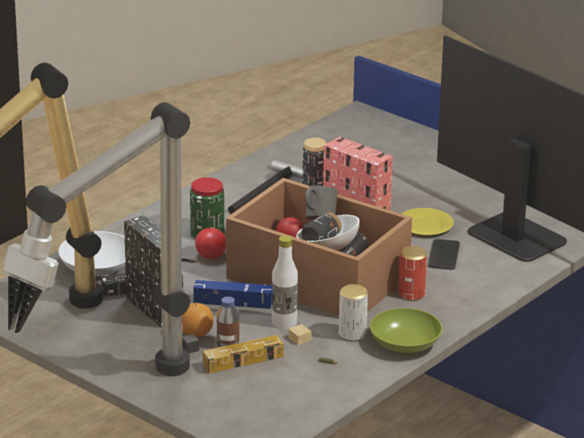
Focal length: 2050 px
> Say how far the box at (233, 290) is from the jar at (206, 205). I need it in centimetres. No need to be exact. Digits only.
34
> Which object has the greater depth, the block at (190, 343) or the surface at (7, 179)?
surface at (7, 179)
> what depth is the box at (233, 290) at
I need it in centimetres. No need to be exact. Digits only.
499
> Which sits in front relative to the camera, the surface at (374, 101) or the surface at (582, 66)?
surface at (374, 101)
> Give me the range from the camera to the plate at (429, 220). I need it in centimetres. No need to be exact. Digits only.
540
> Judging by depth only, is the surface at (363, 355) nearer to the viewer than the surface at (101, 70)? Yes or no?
yes
